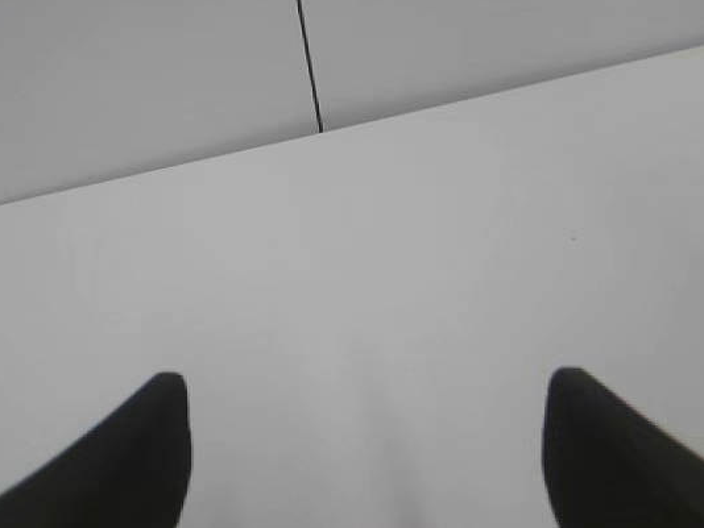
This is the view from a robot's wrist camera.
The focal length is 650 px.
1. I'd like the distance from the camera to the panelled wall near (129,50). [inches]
17.4 in
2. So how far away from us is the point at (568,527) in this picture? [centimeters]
11.0 cm
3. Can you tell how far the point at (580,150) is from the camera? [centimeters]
43.5 cm
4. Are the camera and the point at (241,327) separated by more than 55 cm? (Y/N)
N
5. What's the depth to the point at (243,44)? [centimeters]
45.9 cm
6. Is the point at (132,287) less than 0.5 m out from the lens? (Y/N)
Y
